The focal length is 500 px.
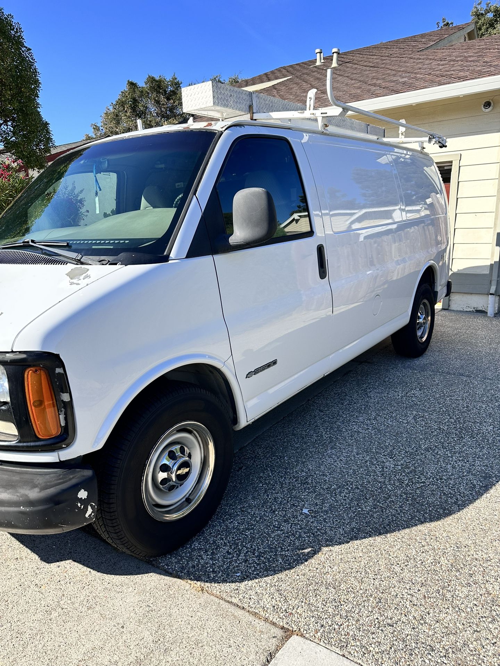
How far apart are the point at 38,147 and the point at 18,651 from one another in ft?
38.9

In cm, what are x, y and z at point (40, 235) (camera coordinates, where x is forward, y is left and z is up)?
(288, 122, 57)

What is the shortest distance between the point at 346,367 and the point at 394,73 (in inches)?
254

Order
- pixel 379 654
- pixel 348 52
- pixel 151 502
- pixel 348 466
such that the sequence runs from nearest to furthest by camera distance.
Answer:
pixel 379 654 → pixel 151 502 → pixel 348 466 → pixel 348 52

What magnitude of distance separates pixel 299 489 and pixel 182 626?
4.00 ft

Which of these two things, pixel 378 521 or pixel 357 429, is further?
pixel 357 429

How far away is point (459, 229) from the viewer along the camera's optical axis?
26.6ft

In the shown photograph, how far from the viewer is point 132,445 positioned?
227cm

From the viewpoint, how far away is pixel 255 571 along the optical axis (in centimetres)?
253

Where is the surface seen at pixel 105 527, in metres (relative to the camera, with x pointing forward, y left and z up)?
(2.34, 0.68, -0.92)

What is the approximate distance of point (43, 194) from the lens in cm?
323

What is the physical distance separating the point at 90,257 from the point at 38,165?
35.6ft

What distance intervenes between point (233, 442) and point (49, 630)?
1.41 m

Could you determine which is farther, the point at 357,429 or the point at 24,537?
the point at 357,429

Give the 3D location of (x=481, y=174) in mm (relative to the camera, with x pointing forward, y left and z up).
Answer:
(7742, -3623, 2478)

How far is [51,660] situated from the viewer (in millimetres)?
2062

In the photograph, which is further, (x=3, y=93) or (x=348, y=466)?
(x=3, y=93)

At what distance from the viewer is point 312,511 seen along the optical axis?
9.77ft

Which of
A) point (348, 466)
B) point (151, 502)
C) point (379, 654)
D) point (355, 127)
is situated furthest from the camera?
point (355, 127)

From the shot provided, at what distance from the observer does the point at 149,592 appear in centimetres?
241

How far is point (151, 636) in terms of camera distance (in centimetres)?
216

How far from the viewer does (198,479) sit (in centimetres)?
281

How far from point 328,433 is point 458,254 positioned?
5472mm
